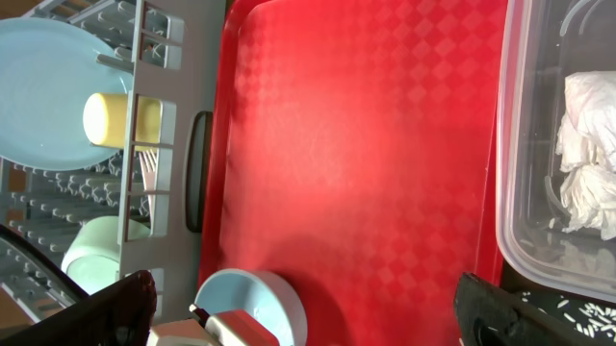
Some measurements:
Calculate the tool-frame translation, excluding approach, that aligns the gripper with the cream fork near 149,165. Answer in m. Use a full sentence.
To line the gripper up with the cream fork near 149,165 in its own frame, it should move 0.177 m left and 0.068 m down.

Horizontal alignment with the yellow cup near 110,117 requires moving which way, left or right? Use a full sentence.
To line up with the yellow cup near 110,117, the gripper must shift left.

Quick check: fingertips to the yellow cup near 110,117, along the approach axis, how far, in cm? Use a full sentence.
Measured along the approach axis, the fingertips are short of the yellow cup near 110,117 by 24.6 cm.

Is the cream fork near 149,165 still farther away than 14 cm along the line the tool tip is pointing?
yes

